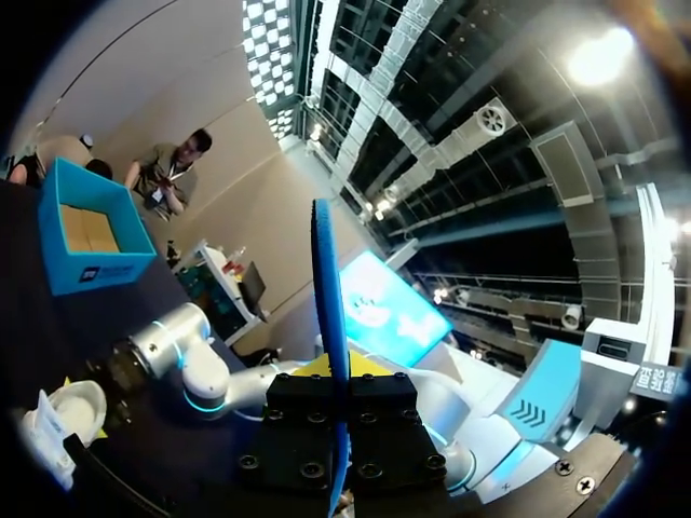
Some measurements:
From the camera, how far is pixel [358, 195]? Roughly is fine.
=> 7.5 metres.
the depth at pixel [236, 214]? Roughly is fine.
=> 2.3 metres.
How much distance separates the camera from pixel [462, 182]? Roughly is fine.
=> 4.4 metres.
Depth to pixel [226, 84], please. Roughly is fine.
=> 1.4 metres.
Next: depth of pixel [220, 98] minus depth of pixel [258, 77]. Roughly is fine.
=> -2.4 metres.
